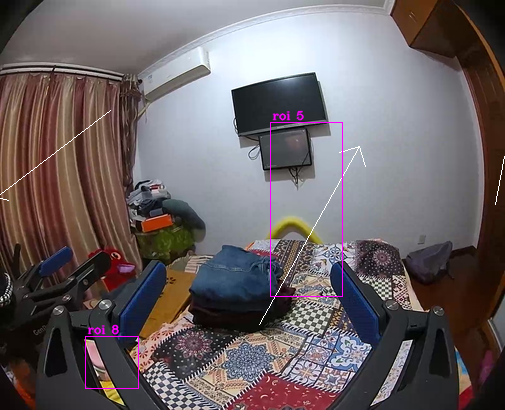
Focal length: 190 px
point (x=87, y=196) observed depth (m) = 1.34
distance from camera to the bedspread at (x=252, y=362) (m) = 0.35
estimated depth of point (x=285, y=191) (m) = 1.57
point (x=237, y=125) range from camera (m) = 1.50
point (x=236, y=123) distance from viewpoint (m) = 1.56
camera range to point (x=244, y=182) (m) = 1.67
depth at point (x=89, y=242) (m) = 1.29
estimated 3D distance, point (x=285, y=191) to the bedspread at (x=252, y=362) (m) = 1.35
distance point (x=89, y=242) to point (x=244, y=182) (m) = 1.51
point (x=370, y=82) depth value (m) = 1.08
